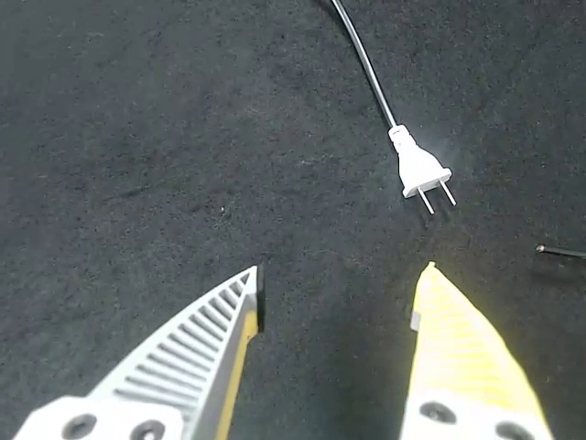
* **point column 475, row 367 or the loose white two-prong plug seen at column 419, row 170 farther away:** The loose white two-prong plug seen at column 419, row 170
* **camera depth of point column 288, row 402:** 18.1 centimeters
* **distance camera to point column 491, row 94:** 24.2 centimeters
